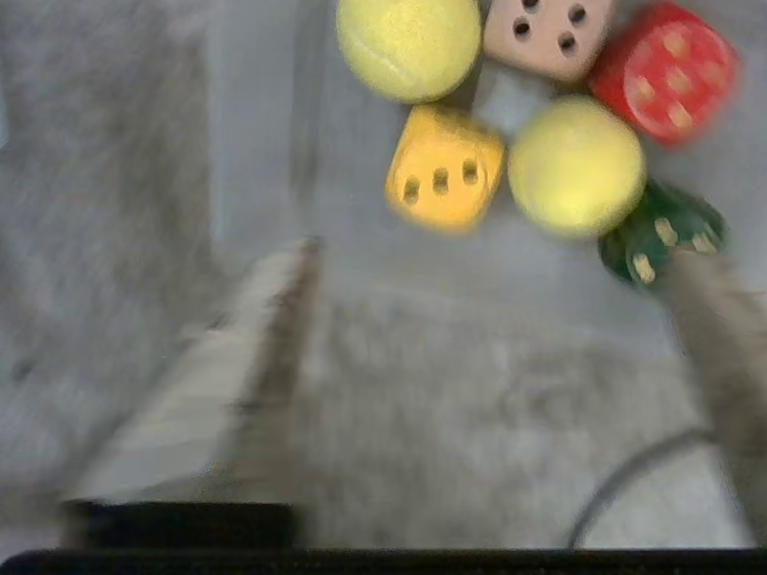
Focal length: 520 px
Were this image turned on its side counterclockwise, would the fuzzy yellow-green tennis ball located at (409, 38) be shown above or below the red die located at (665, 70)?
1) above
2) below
2
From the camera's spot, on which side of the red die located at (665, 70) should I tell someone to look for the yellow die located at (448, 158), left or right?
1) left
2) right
1
